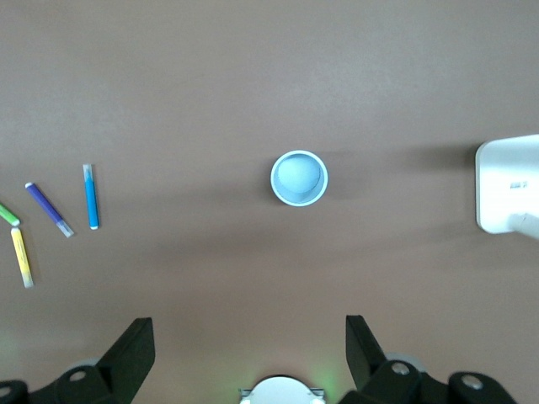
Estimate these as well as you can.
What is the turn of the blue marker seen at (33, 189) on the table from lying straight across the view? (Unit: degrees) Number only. 55
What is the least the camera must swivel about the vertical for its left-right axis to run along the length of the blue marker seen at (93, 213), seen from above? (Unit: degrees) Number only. 89
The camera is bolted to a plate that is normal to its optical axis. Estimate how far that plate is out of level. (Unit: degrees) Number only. 14
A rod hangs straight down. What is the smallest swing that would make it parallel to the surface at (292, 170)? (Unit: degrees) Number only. 86
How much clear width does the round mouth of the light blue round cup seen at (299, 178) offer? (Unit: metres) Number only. 0.082
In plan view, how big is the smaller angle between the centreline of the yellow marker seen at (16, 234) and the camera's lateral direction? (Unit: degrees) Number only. 88
